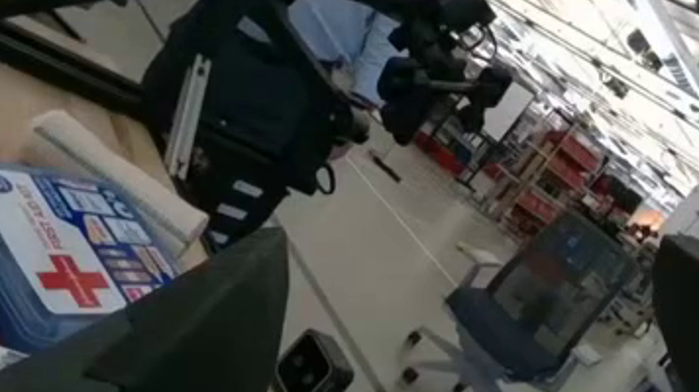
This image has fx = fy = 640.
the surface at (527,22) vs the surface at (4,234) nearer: The surface at (4,234).
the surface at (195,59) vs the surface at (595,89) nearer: The surface at (195,59).
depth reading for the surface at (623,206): 4.43 m.
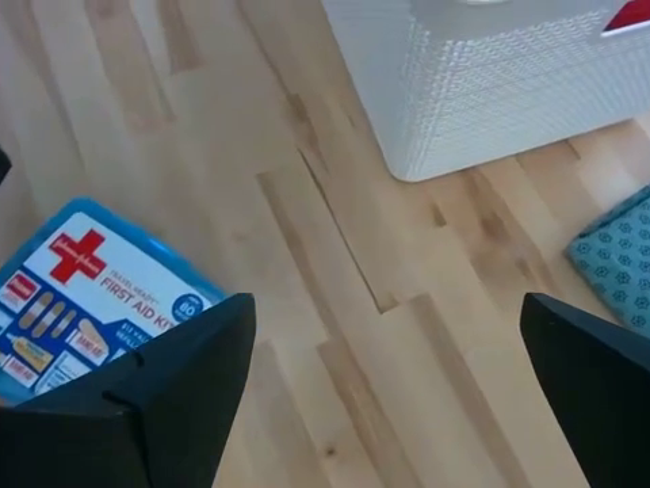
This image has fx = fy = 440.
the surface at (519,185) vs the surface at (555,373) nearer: The surface at (555,373).
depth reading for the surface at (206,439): 0.08 m.
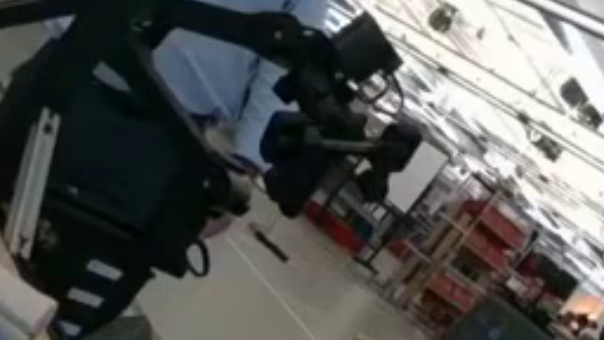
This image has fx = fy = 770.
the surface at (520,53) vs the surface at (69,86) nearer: The surface at (69,86).
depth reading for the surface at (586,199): 4.82 m.
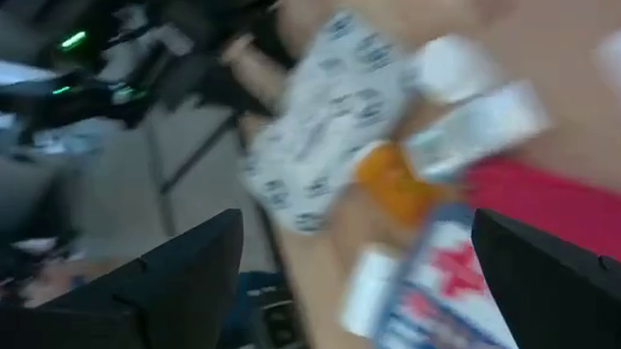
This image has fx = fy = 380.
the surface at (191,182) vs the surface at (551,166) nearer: The surface at (551,166).
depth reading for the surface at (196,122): 2.18 m.
